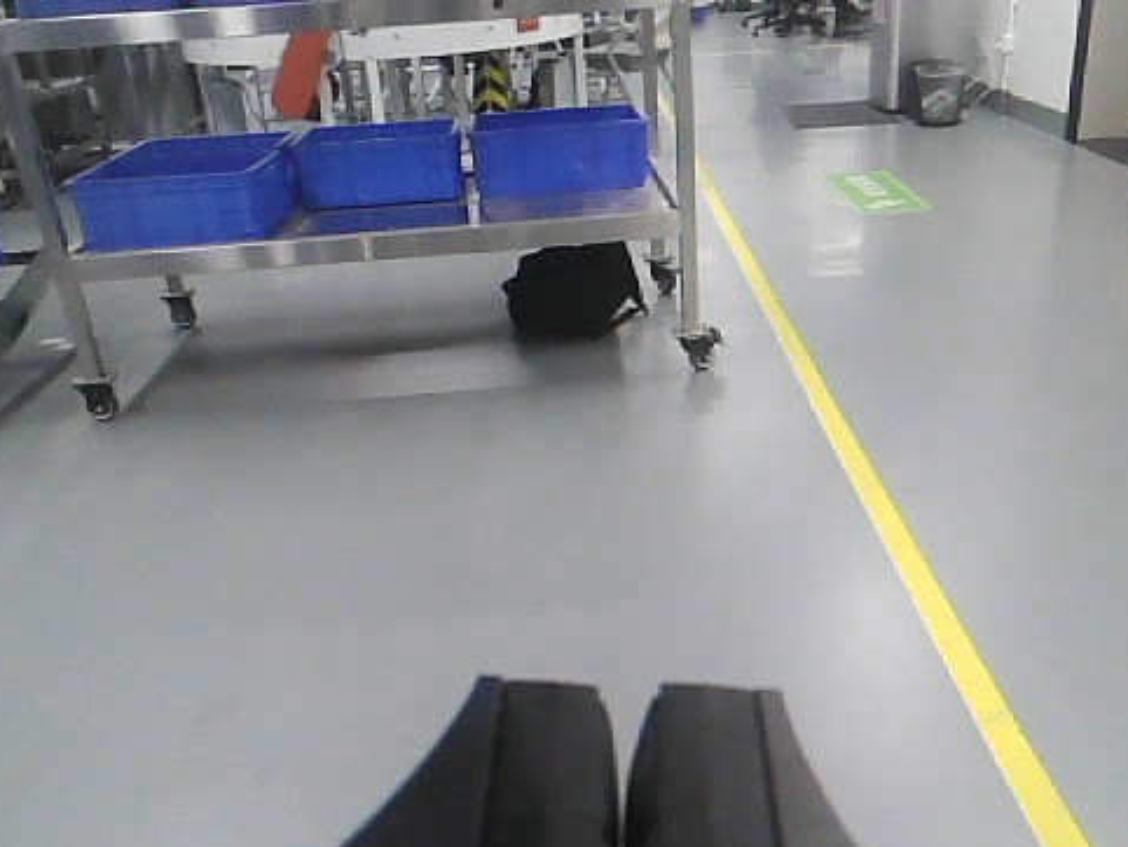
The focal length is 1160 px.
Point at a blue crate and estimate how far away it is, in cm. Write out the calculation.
Pixel: (181, 188)
Endpoints: (76, 199), (293, 183)
Apparent size = √((293 − 76)² + (199 − 183)²) = 218 px
True size ≈ 49.1 cm
Depth = focal length × true size ÷ apparent size = 1160 × 49.1 ÷ 218 = 261.3 cm
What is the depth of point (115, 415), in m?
2.752
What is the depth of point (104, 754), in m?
1.604
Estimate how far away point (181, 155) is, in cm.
299.4
